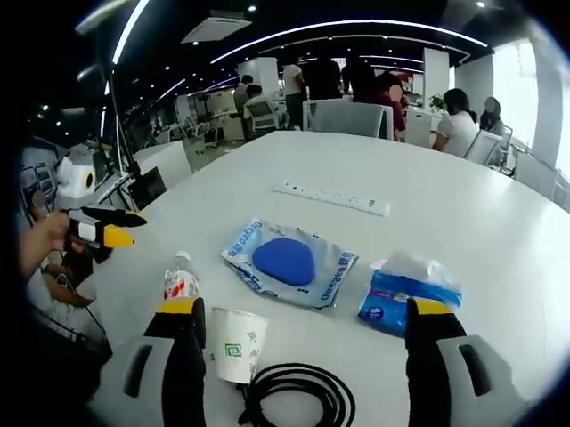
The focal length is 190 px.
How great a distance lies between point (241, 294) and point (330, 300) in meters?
0.139

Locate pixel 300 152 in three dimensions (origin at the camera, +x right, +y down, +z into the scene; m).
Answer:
(0.003, -0.259, 0.729)

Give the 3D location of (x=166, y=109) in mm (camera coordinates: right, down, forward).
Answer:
(-3825, -3059, 3705)

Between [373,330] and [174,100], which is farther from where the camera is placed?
[174,100]

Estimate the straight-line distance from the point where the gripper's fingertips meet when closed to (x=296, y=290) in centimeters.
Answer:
14.3

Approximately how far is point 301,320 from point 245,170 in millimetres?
554

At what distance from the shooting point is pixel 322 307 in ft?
0.745

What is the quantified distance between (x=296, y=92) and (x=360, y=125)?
1.712 m

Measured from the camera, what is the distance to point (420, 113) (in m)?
2.043

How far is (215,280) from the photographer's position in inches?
11.43

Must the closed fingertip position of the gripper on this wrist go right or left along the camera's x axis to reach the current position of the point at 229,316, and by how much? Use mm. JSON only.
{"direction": "left", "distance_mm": 88}

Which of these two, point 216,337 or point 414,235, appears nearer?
point 216,337

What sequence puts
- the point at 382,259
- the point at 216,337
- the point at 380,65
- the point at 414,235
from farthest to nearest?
the point at 380,65, the point at 414,235, the point at 382,259, the point at 216,337

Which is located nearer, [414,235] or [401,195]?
[414,235]

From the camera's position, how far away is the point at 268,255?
0.308 meters

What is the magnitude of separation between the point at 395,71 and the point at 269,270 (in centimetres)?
519.5

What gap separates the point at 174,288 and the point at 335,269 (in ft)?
0.804

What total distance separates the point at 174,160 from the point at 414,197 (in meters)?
2.223

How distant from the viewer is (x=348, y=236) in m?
0.345

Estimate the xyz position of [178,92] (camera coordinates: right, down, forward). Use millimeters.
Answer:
(-3544, -3646, 3723)

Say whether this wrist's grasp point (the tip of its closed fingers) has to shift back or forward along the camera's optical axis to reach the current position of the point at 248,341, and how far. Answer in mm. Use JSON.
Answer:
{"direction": "forward", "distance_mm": 38}

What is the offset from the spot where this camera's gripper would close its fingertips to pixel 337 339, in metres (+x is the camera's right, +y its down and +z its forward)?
(0.037, 0.103, 0.074)

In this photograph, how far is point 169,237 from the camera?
0.391m

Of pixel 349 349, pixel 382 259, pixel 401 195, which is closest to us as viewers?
pixel 349 349

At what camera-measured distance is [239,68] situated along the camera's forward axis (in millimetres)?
3789

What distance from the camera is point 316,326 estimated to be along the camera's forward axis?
220 mm

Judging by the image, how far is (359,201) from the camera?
428 millimetres
